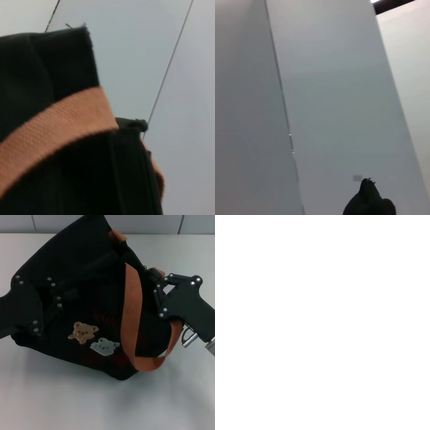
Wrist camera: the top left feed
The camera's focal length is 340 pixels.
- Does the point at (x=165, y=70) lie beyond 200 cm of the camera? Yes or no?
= No
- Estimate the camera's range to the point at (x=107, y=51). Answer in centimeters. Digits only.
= 76.2
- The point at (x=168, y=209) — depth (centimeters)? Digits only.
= 54.7
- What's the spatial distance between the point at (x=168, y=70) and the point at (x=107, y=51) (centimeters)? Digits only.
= 16.0
